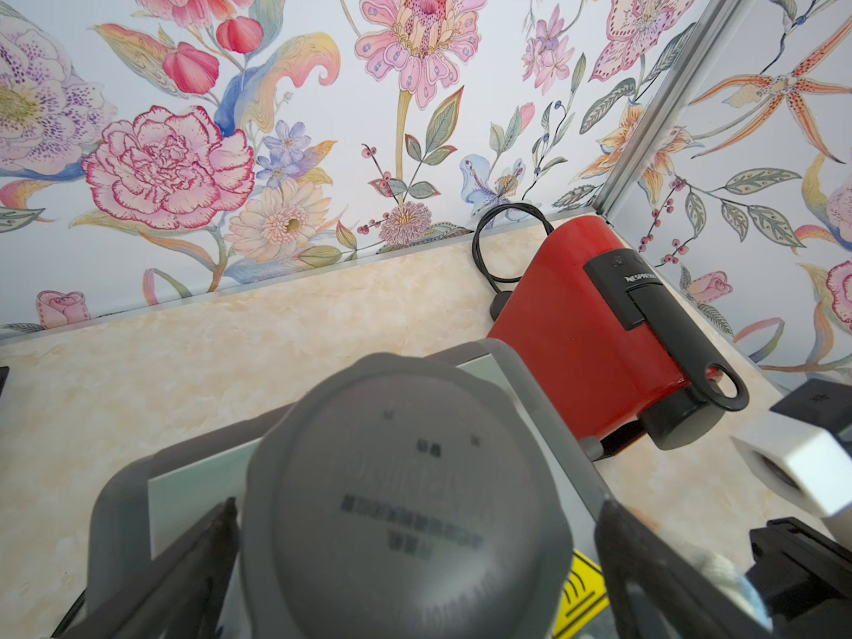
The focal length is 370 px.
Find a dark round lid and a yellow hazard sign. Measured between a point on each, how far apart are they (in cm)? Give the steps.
Dark round lid: at (408, 538), depth ≈ 6.7 cm
Yellow hazard sign: at (584, 595), depth ≈ 11.1 cm
Difference across the image ≈ 6.7 cm
Depth difference = 11.1 − 6.7 = 4.4 cm
Total distance = √(difference across the image² + depth difference²) = √(6.7² + 4.4²) = 8.0 cm
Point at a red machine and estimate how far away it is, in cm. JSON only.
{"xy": [625, 364], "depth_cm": 29.6}
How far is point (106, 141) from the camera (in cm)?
33.6
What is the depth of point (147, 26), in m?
0.295
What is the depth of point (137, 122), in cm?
33.7
